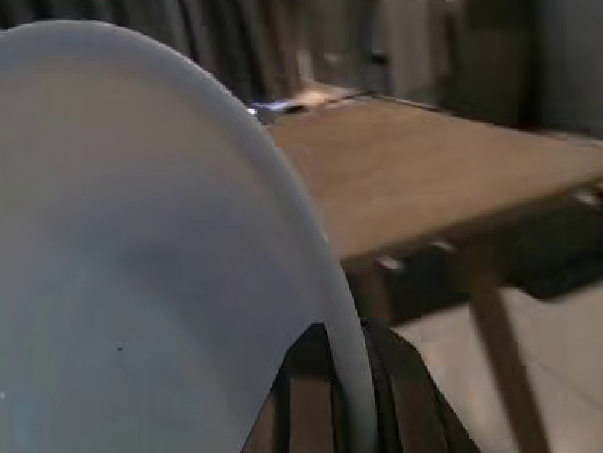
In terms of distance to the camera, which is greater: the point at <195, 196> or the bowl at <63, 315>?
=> The bowl at <63, 315> is further.
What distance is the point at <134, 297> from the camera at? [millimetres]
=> The point at <134, 297> sits about 137 millimetres away.
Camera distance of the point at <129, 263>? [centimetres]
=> Approximately 13.7 centimetres.
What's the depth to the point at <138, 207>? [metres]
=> Roughly 0.131 metres from the viewpoint.
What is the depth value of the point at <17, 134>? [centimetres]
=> I'd say 12.9 centimetres.
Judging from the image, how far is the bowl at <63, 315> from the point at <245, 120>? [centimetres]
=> Roughly 8.1 centimetres.
